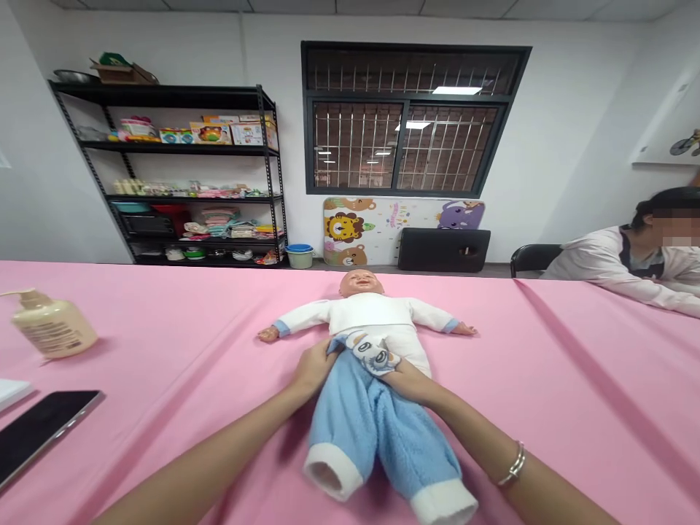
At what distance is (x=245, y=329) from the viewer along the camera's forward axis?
1.682ft

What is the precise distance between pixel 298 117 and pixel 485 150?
5.585 feet

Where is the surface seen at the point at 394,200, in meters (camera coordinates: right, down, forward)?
(0.431, -0.814, 2.313)

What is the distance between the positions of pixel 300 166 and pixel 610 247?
212.1 cm

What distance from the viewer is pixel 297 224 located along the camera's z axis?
235.9 cm

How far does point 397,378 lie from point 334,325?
0.187 meters

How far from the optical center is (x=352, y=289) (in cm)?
56.9

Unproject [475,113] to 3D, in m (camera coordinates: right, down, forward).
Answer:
(1.081, -1.709, 2.053)

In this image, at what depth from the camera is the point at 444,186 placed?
8.136ft

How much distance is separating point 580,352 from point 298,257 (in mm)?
2041

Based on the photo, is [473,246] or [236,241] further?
[473,246]

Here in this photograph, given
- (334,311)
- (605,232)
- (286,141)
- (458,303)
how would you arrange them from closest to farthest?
(334,311)
(458,303)
(605,232)
(286,141)

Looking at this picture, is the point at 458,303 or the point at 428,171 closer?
the point at 458,303

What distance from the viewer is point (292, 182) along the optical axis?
7.045 feet

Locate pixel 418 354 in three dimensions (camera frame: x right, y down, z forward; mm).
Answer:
(117, 212, 409)

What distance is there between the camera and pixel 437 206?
7.902ft

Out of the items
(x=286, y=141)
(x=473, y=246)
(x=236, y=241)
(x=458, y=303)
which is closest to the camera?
(x=458, y=303)

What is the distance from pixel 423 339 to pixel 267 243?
2035mm

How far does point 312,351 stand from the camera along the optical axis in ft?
1.206

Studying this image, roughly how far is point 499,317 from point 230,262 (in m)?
2.410

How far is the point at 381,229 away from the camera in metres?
2.324

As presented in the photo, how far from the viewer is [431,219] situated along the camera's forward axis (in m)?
2.433

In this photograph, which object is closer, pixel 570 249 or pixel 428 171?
pixel 570 249
